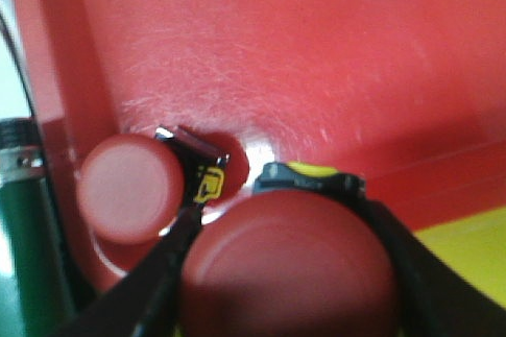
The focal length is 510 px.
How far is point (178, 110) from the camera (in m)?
0.263
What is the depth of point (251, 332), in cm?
7.9
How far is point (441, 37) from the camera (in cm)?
25.5
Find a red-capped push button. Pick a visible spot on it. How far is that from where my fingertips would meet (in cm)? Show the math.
Where the fingertips would meet: at (290, 245), depth ≈ 11.7 cm
Red-capped push button: at (130, 184), depth ≈ 18.2 cm
Ahead = object depth - fingertip depth = 18.2 - 11.7 = 6.5 cm
Right of the fingertips ≈ -5.5 cm
Down from the fingertips ≈ -0.4 cm
Straight-line distance = sqrt(ahead^2 + right^2 + down^2) = sqrt(6.5^2 + (-5.5)^2 + (-0.4)^2) = 8.5 cm
